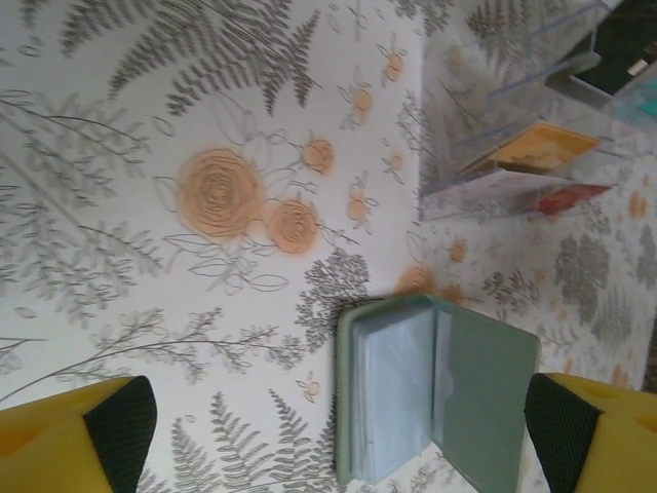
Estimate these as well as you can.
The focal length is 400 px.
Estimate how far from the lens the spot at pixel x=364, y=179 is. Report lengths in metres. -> Somewhere near 0.230 m.
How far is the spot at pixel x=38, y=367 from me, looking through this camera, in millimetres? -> Approximately 142 mm.
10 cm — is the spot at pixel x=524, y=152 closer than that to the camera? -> no
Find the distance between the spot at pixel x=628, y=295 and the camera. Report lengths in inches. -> 21.7 in or so.
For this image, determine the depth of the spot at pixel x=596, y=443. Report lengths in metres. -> Roughly 0.069 m from the viewpoint.
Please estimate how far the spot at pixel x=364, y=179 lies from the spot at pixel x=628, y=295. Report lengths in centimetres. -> Close to 51.9 cm.
